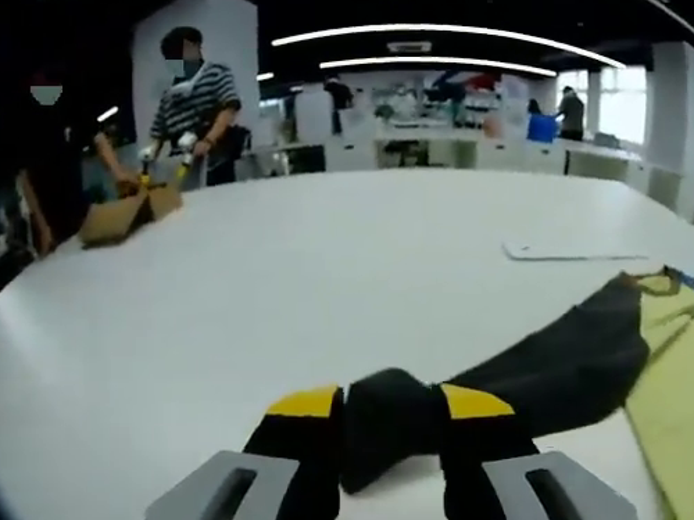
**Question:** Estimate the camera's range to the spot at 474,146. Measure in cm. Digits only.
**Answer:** 204.3

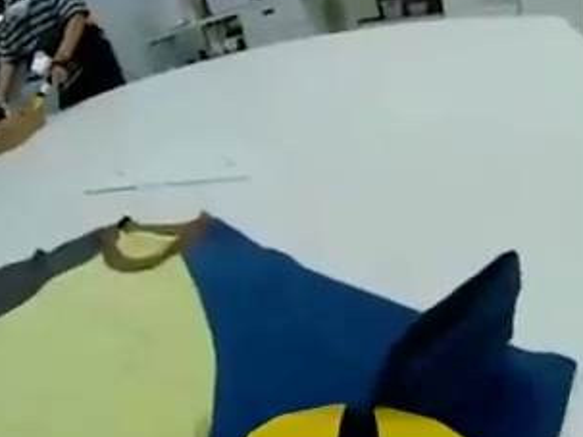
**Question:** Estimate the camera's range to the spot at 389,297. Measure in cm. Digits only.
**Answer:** 24.9

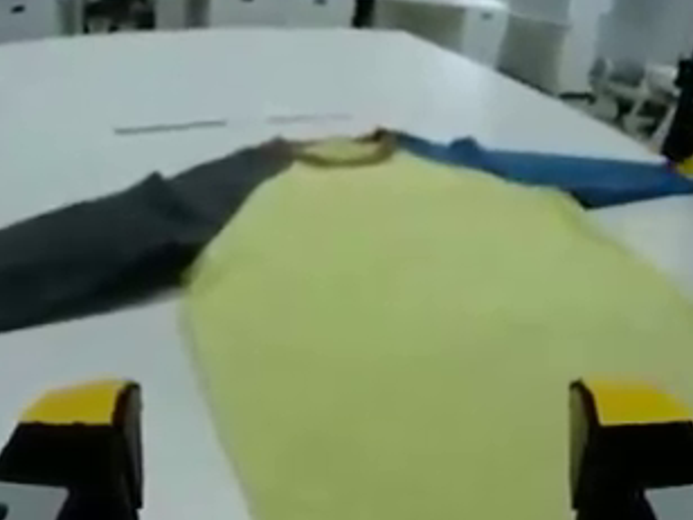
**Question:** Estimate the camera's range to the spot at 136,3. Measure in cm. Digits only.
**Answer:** 396.8

